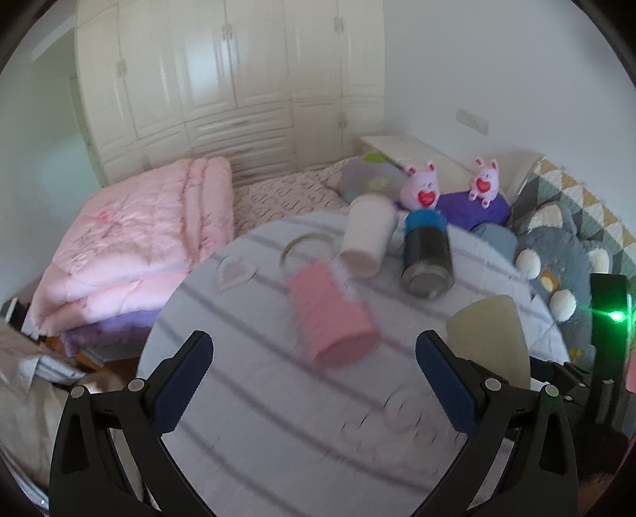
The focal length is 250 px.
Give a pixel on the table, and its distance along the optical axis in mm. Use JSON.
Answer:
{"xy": [238, 397], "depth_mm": 200}

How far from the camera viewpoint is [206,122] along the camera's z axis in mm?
1429

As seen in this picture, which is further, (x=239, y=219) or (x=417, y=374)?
(x=239, y=219)

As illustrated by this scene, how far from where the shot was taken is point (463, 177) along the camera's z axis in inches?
41.21

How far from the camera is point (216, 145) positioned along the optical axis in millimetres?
1562

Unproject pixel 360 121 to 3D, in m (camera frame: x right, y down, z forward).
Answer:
(0.391, -1.148, 1.739)

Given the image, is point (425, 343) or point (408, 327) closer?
point (425, 343)

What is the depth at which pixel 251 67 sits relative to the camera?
4.115 feet

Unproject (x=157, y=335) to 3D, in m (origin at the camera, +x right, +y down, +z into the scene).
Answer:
(-0.192, 0.091, 0.250)

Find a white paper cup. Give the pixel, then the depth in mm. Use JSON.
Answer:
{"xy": [367, 238], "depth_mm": 282}

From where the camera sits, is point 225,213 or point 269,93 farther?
point 269,93

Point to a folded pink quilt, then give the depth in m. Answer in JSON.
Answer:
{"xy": [134, 247], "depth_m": 0.642}

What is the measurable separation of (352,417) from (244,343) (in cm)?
13.3

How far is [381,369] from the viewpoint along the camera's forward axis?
21.7cm

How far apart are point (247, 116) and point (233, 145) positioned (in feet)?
0.799

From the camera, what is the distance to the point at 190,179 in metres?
1.040

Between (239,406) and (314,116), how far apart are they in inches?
74.93

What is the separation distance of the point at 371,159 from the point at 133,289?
126.6 cm

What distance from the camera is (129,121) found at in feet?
3.887

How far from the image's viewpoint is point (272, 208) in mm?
1220
